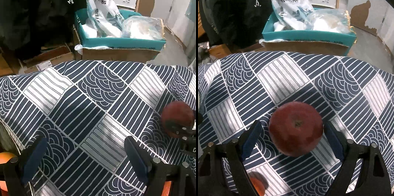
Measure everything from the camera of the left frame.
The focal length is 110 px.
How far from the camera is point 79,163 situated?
13.8 centimetres

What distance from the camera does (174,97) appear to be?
0.234 m

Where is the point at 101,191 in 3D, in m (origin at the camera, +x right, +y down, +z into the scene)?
(0.010, 0.139, 0.126)

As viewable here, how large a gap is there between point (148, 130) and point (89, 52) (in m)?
0.299

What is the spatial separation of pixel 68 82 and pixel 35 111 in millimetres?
78

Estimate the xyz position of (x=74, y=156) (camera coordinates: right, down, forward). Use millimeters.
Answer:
(-31, 82, 140)

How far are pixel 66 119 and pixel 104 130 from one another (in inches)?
2.46

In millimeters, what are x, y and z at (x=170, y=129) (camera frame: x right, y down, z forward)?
(128, 51, 160)

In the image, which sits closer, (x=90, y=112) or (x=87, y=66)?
(x=90, y=112)

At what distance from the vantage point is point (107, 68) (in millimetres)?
218

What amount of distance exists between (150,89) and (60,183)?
0.793 feet

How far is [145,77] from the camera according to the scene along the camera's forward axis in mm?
225

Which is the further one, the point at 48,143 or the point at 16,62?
the point at 16,62

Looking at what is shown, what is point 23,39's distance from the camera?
1.053 ft

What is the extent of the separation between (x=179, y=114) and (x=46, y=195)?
254 millimetres

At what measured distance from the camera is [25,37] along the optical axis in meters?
0.326

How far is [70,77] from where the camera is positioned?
0.652 feet

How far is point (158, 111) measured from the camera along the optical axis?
0.214m

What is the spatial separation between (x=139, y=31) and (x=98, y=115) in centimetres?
39.2

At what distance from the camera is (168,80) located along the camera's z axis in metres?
0.239

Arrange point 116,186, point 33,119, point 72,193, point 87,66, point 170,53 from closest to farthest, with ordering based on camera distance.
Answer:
1. point 72,193
2. point 116,186
3. point 33,119
4. point 87,66
5. point 170,53

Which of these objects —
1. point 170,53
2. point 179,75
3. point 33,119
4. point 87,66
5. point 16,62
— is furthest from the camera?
point 170,53

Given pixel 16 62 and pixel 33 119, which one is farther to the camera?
pixel 16 62
